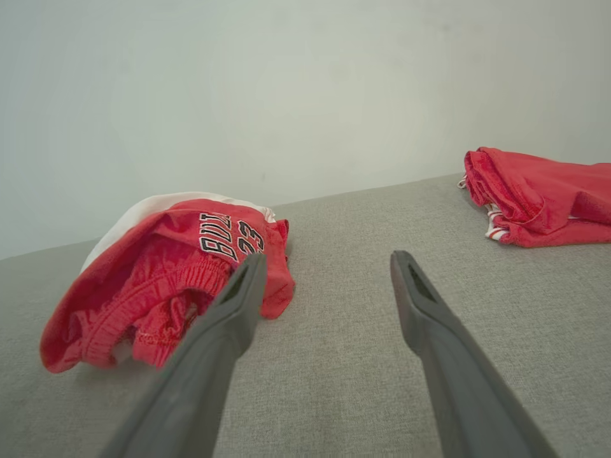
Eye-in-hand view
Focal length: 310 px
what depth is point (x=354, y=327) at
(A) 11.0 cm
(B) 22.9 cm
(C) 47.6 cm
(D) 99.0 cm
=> B
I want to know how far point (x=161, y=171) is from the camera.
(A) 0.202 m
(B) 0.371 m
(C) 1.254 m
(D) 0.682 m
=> D
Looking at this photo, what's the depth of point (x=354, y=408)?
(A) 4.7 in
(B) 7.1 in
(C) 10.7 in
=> B
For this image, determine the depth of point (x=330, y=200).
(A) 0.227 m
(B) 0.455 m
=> B
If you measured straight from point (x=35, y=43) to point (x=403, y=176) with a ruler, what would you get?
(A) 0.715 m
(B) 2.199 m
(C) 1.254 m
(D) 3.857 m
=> A
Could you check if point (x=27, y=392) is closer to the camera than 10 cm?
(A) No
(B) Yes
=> A
